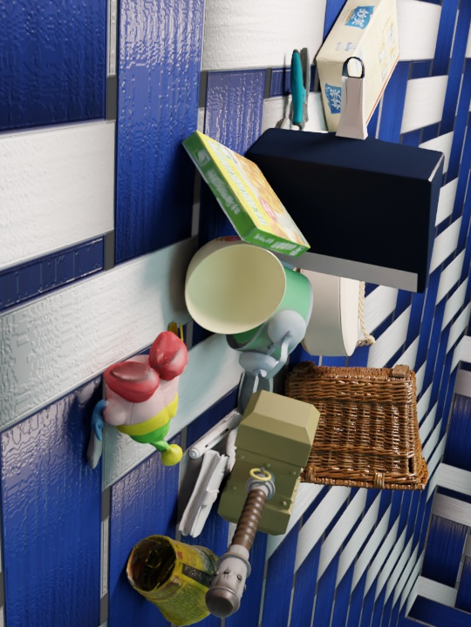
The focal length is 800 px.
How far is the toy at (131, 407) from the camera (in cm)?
82.9
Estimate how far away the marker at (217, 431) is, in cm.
109.6
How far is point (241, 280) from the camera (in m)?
0.898
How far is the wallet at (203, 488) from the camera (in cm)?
107.2
